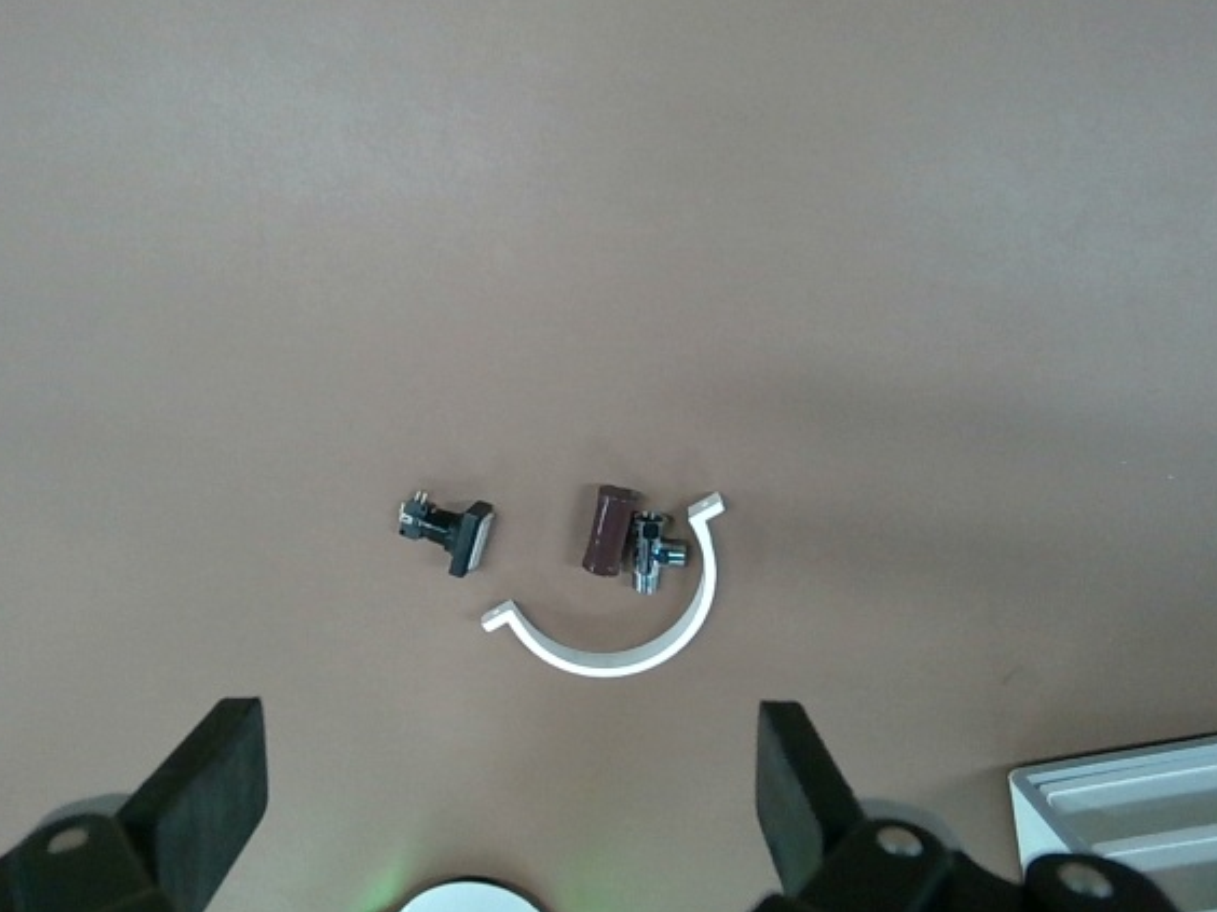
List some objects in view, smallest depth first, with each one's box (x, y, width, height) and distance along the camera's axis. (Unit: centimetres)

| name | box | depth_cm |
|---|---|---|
| brown plastic block | [583, 485, 58, 91] | 59.3 |
| black metal connector | [399, 492, 95, 86] | 59.7 |
| white curved plastic strip | [481, 492, 244, 187] | 62.5 |

